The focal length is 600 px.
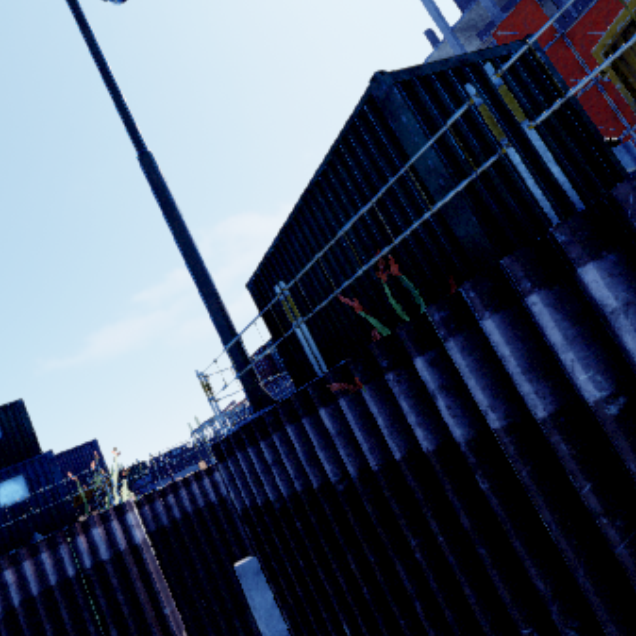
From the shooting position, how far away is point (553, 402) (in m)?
5.14

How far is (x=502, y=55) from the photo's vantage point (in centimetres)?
762

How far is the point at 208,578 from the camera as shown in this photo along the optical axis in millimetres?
21767

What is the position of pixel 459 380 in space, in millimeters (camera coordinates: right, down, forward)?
(1290, 578, 5962)

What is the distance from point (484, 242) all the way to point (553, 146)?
185 centimetres

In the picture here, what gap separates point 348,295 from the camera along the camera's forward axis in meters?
8.96

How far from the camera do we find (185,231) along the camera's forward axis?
1133 cm

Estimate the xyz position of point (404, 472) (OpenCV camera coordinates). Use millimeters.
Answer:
(888, 1668, 6783)

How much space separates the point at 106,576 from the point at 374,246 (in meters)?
13.6

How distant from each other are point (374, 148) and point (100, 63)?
778 cm

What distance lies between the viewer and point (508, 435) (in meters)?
5.53

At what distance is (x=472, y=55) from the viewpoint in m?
7.42

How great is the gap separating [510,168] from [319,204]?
8.95ft

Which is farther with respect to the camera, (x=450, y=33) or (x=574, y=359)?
(x=450, y=33)

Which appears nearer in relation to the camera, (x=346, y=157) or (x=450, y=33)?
(x=346, y=157)

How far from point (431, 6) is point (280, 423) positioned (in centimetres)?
5156

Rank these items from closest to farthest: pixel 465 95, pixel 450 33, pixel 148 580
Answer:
pixel 465 95
pixel 148 580
pixel 450 33

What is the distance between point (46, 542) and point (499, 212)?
50.2 ft

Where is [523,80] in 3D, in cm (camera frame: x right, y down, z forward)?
(241, -288, 759)

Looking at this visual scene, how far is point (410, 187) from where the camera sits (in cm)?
700

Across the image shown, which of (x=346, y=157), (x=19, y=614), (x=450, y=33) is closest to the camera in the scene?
(x=346, y=157)

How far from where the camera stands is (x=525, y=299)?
4981 mm

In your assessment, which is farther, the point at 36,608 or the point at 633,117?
the point at 633,117
